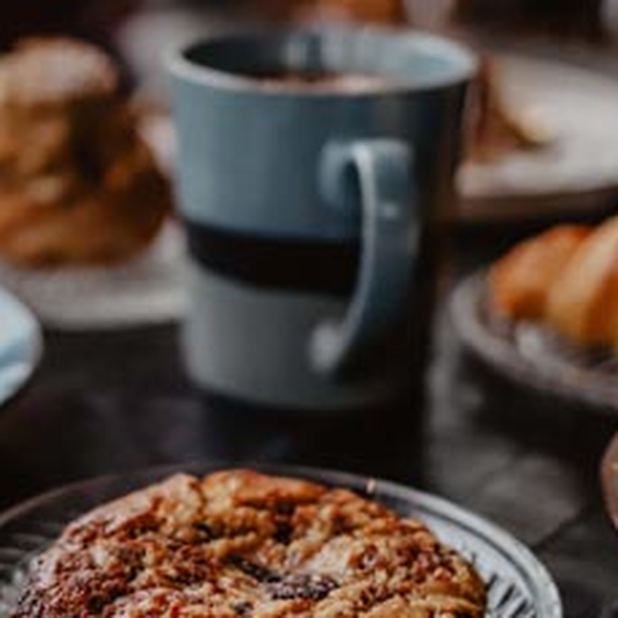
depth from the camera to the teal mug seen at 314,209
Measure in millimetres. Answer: 855 mm.
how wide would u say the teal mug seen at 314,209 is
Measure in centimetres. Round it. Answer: 8 cm.
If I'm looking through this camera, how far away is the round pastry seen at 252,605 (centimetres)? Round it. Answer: 68 cm.
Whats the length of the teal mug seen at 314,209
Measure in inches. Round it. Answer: 4 in.
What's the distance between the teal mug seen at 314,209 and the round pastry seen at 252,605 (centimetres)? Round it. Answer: 21 cm.
